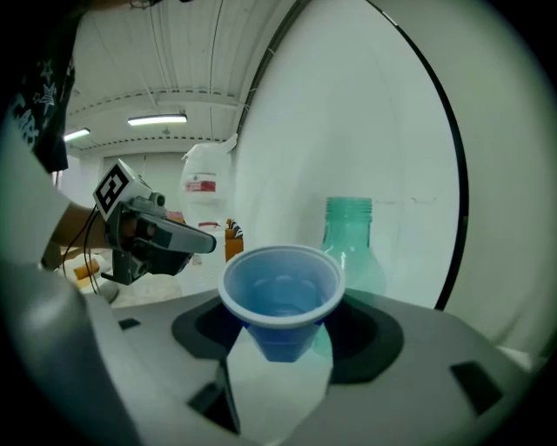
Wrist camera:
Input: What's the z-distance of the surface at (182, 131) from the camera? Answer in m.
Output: Depth: 2.56 meters.
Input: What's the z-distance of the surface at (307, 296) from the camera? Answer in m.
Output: Depth: 0.10 meters.
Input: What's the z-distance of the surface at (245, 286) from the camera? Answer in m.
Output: Depth: 0.09 meters.
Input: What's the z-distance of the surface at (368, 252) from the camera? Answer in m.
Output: Depth: 0.15 meters.
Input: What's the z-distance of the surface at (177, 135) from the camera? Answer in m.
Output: Depth: 2.70 meters.
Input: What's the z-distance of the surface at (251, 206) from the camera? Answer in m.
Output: Depth: 1.32 meters.
